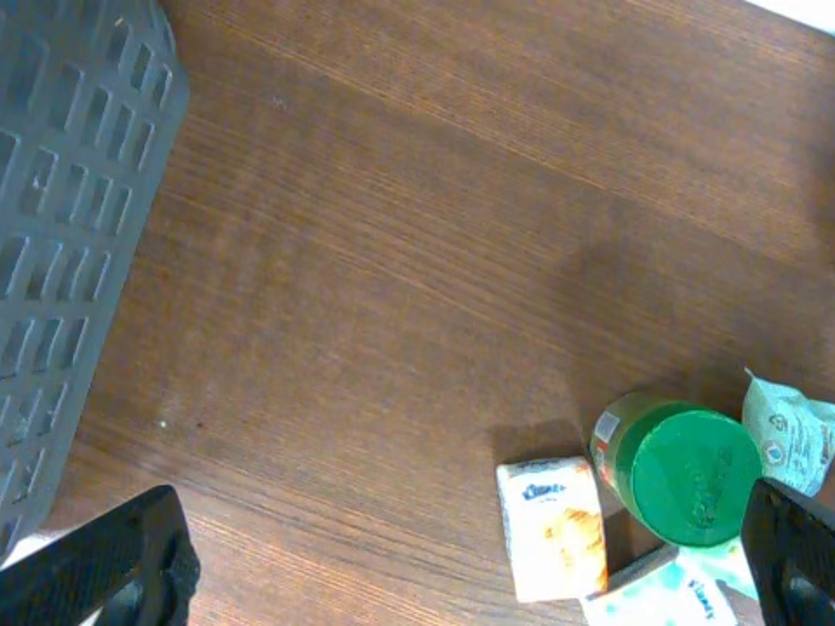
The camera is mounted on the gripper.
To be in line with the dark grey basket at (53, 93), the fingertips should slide 16.9 cm to the left.
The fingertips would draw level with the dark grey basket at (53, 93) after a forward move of 17.2 cm.
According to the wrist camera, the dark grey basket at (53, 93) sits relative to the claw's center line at 5.3 cm up.
